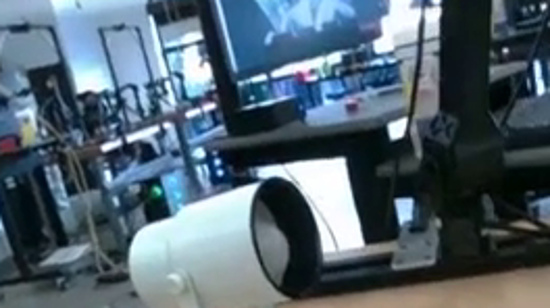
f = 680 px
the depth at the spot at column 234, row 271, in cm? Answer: 55.4 centimetres.
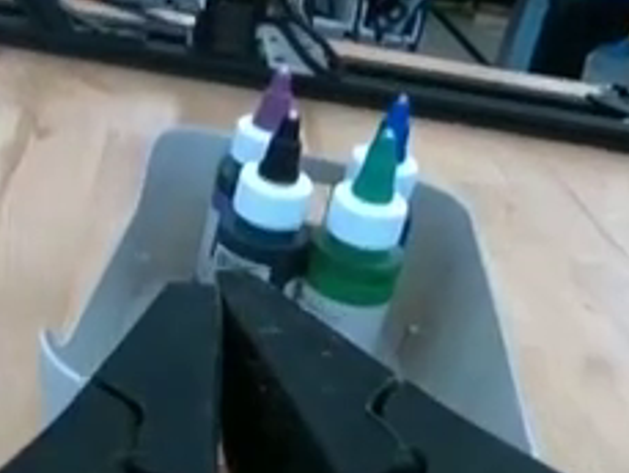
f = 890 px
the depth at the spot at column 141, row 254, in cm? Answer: 39.2 centimetres.
